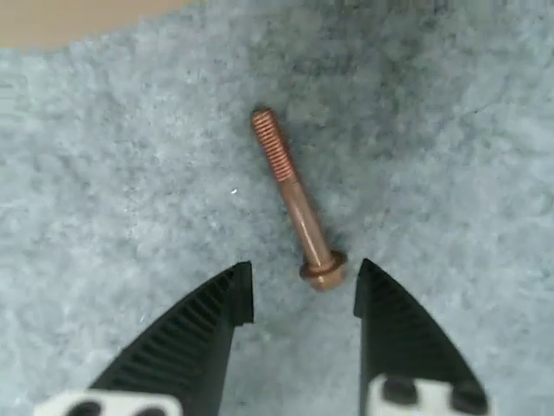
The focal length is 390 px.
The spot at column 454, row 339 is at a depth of 19 centimetres.
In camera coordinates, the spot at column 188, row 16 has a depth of 14 centimetres.
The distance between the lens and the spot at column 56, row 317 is 17 centimetres.
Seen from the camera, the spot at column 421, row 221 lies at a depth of 17 centimetres.
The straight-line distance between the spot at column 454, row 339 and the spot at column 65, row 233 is 18 centimetres.
